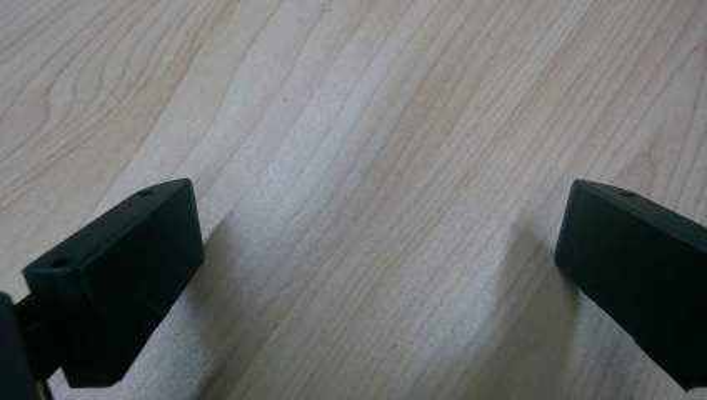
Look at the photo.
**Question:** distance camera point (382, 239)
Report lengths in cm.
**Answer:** 9.7 cm

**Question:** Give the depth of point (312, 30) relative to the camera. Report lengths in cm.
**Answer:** 12.5 cm

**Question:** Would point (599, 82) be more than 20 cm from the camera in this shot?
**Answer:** nope

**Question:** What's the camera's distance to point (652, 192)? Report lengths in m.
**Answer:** 0.103 m

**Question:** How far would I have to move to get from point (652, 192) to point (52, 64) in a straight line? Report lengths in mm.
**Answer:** 191 mm

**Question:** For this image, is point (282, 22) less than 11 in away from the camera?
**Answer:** yep

